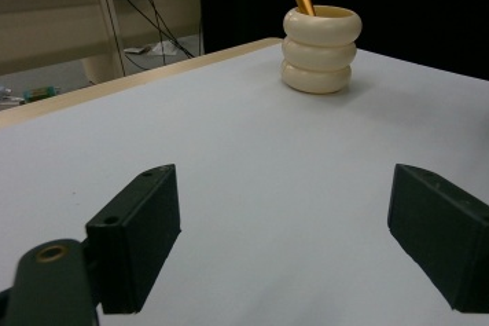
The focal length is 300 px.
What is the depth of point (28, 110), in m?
0.385
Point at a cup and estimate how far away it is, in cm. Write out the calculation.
Position in the image: (320, 50)
Edges: (284, 39), (355, 55)
Span in pixels = √((355 - 284)² + (55 - 39)²) = 73 px
Physical span ≈ 9.9 cm
Distance from the camera = focal length · physical span / span in pixels = 300 · 9.9 / 73 = 40.7 cm
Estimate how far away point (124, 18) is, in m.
1.524
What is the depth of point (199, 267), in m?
0.198
